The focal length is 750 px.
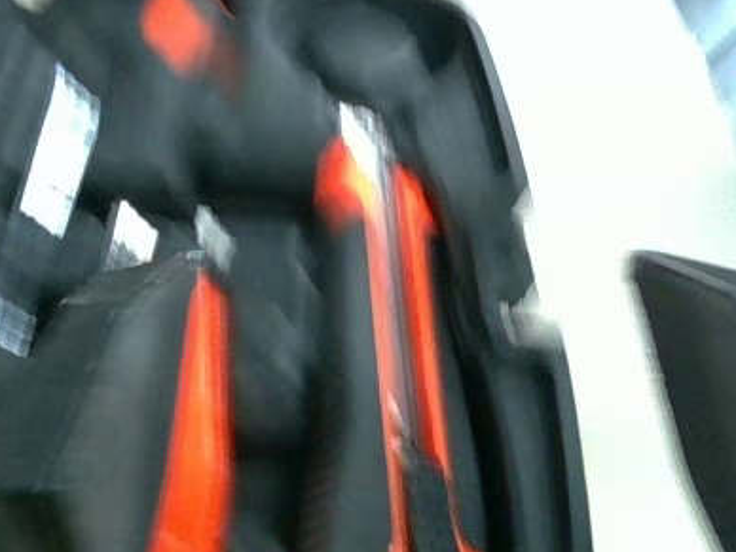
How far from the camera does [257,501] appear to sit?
0.494ft

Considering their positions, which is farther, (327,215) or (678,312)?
(327,215)

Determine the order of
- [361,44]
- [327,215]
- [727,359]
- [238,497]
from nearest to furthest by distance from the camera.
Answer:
[727,359]
[238,497]
[327,215]
[361,44]

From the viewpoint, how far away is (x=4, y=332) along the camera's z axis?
15.3 cm

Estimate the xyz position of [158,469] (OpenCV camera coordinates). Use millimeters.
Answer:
(-23, 21, 83)

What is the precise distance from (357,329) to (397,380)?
0.047 feet

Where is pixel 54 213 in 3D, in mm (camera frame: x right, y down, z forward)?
(-72, -14, 170)

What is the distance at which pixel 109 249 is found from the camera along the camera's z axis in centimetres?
16.8

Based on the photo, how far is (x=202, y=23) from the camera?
21.7 cm

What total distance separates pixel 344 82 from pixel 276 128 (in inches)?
1.15

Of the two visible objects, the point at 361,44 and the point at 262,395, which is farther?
the point at 361,44

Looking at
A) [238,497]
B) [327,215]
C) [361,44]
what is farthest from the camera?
[361,44]

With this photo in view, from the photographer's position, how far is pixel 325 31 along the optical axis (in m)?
0.23

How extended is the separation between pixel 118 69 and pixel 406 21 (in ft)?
0.29

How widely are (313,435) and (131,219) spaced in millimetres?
67

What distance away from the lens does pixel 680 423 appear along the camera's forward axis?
0.09 meters

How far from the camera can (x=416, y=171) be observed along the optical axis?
19.7cm

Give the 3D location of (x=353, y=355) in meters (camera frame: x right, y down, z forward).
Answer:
(-0.003, 0.017, 0.163)

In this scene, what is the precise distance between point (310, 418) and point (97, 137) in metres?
0.09

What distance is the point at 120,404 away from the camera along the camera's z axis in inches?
2.85

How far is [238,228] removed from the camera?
7.03 inches
